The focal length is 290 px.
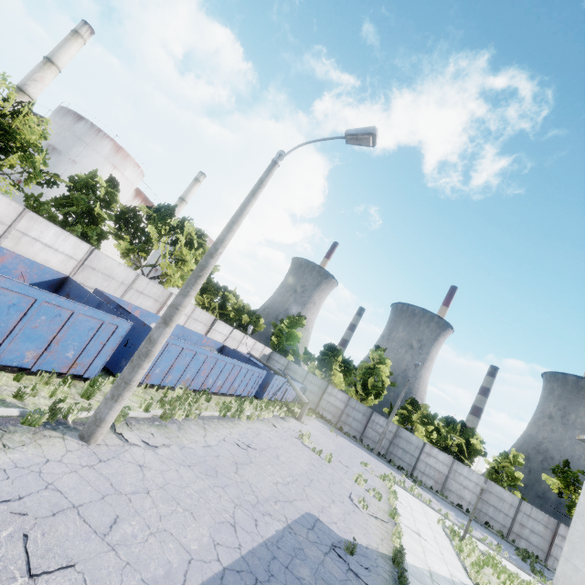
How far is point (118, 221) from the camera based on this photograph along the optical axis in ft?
69.1

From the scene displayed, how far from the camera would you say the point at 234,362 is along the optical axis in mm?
16875

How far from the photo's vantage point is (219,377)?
16.2m

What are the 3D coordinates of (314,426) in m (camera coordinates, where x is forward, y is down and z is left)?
(25.98, 11.90, -1.99)

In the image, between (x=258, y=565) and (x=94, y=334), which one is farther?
(x=94, y=334)

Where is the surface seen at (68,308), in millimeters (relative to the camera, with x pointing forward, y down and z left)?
(7984, 437, 6126)

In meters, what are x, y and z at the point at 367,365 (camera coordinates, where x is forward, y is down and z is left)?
(35.78, 8.89, -9.22)

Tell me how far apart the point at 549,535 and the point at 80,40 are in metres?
70.4

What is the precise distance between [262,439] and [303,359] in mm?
27692

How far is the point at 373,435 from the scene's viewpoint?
32.0m

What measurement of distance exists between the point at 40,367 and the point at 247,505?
6815 mm

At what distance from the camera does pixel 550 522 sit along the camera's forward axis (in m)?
25.8

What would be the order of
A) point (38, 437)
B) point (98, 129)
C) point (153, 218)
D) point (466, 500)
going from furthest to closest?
point (98, 129)
point (466, 500)
point (153, 218)
point (38, 437)

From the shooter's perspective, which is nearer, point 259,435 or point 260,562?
point 260,562

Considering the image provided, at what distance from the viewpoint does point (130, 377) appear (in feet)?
23.1

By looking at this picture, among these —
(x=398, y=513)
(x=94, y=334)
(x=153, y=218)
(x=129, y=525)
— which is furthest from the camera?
(x=153, y=218)

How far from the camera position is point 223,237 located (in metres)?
7.88

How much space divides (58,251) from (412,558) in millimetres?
19478

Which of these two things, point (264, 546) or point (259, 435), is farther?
point (259, 435)

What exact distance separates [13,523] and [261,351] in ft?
106

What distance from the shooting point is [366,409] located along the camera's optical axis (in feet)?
109

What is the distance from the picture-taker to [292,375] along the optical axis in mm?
36906

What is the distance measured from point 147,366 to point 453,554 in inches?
669
